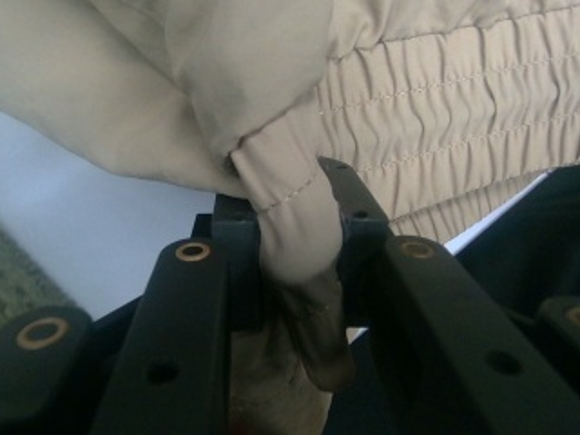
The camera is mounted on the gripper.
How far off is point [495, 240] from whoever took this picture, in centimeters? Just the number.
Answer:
29.6
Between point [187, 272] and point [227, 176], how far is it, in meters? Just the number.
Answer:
0.027
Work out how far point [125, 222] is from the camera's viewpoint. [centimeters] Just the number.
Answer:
16.6
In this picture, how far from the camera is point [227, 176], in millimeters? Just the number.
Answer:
91
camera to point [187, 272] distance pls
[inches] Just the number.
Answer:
2.9
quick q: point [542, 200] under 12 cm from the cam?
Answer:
nope
